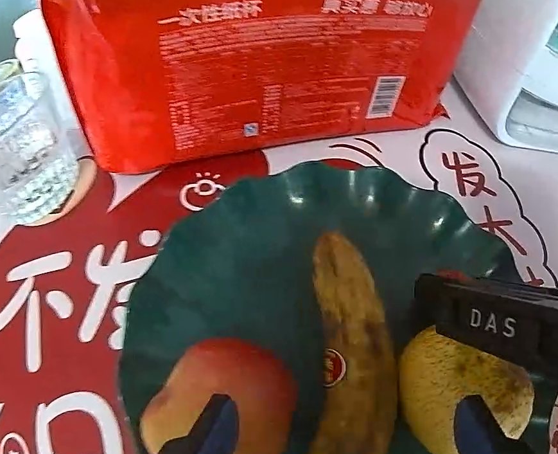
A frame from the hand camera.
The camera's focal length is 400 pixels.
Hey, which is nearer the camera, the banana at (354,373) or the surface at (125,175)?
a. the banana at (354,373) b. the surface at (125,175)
a

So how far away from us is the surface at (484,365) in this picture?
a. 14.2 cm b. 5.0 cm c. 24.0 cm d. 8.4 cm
a

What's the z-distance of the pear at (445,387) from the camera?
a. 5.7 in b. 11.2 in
a

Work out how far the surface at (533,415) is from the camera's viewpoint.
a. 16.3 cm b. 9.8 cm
a

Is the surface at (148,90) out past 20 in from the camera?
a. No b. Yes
a

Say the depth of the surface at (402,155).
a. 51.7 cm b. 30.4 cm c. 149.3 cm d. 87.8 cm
b

